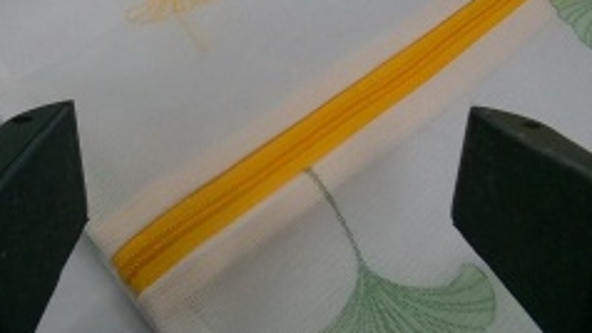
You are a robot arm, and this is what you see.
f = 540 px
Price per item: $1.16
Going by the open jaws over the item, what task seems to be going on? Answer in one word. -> Grasping
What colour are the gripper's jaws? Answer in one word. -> Black
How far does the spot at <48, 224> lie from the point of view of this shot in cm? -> 8.4 cm
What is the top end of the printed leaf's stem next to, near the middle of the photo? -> The top end of the stem is next to the yellow zipper.
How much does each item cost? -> Each item costs $1.16.
